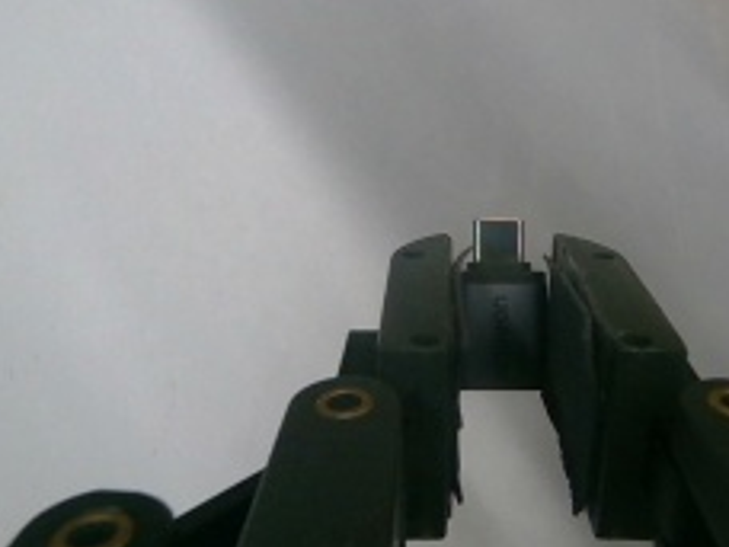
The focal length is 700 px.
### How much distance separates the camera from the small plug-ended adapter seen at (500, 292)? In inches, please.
4.0 inches

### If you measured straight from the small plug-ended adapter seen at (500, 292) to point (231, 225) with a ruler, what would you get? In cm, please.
9.2 centimetres

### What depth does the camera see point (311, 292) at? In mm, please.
168 millimetres

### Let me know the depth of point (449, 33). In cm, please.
19.0 centimetres

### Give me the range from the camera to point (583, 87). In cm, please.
17.9 centimetres

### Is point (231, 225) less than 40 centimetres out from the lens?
Yep

